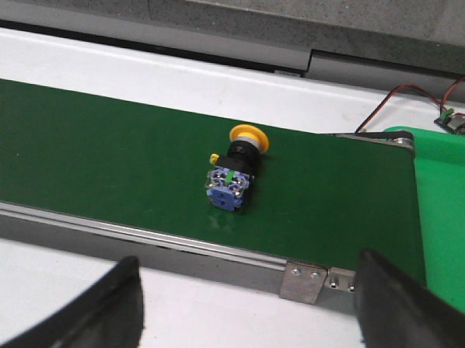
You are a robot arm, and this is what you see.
Query: For the next grasp on the green tray at pixel 456,166, shift left or shift right? Reply in plain English.
Result: Aligning the TCP with the green tray at pixel 456,166 requires a shift to the right.
Query: Depth to the green tray at pixel 456,166, please. Answer in millimetres. Reply in plain English.
Result: The depth at the green tray at pixel 456,166 is 470mm.
